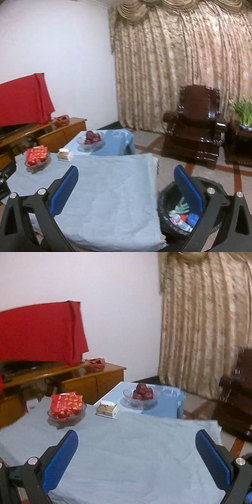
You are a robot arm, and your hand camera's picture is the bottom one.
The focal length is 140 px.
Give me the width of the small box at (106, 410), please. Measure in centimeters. 13.3 cm
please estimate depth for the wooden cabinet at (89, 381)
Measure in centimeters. 151.9 cm
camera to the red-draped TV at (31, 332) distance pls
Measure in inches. 40.4 in
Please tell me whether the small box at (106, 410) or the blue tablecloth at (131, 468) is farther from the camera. The small box
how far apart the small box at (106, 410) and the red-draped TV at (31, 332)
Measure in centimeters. 110.9 cm
